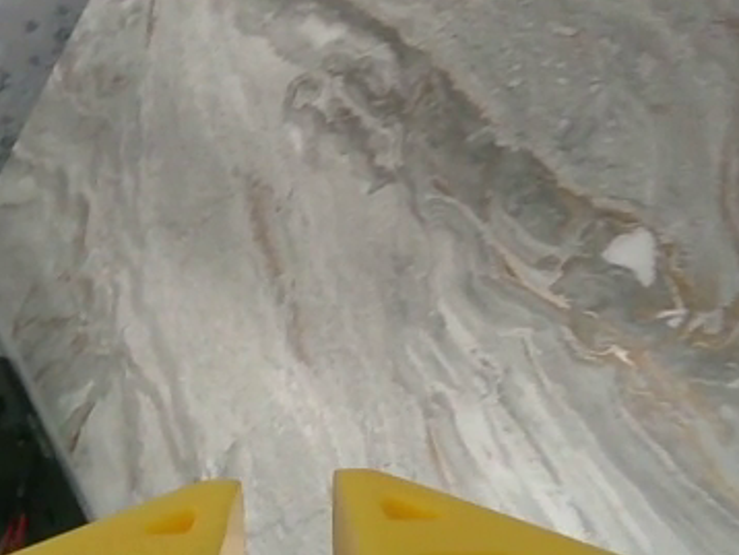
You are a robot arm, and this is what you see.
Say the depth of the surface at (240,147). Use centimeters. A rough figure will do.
Approximately 47 centimeters.

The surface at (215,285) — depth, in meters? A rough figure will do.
Approximately 0.46 meters.

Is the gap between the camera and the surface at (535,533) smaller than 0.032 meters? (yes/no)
No.

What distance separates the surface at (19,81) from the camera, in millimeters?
Approximately 685 millimeters.

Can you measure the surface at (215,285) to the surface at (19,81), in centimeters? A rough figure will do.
Approximately 37 centimeters.

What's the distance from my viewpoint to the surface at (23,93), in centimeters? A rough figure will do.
Approximately 69 centimeters.

